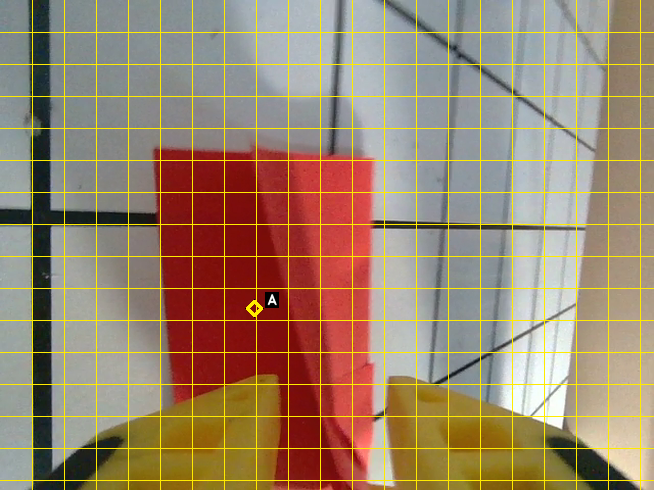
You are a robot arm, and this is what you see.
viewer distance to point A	14 cm
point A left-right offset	left 3 cm
